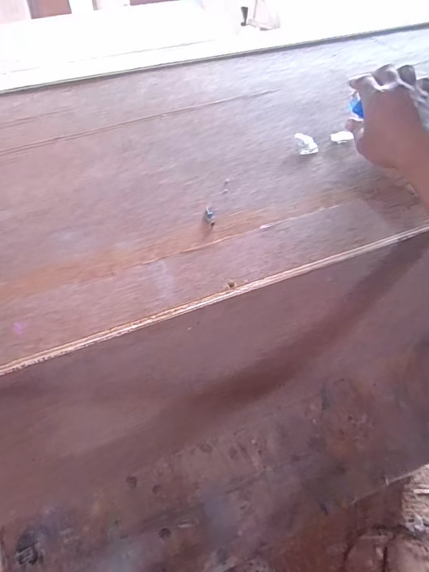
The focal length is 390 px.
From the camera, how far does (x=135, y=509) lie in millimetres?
706

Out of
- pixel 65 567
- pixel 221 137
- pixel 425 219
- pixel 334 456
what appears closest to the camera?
pixel 425 219

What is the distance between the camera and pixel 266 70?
0.704m

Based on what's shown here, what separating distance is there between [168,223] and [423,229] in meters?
0.295

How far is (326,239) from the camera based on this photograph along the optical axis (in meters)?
0.447

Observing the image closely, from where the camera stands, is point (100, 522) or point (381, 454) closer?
point (100, 522)

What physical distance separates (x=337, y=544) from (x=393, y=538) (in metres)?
0.199

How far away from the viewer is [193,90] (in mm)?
646

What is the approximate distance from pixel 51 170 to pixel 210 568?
2.235 feet

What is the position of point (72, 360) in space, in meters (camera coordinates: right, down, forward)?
(-0.133, 0.069, 0.366)

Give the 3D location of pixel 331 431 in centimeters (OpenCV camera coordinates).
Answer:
(23.2, 28.7, 80.5)

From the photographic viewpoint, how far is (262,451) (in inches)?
30.75

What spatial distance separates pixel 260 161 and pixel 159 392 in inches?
13.40

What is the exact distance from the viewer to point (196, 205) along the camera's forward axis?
1.563ft

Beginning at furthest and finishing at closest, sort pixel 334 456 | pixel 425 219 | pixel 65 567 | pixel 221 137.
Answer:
1. pixel 334 456
2. pixel 65 567
3. pixel 221 137
4. pixel 425 219

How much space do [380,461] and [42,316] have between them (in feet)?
2.318

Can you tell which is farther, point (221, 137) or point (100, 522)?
point (100, 522)

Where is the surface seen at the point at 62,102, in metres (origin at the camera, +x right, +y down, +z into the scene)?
(-0.241, -0.290, 0.598)

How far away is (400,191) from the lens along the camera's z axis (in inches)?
19.24

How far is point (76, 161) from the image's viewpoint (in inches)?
20.51

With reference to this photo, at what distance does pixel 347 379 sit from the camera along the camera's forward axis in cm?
88.1

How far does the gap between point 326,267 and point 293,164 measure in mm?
180

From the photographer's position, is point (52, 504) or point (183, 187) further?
point (52, 504)
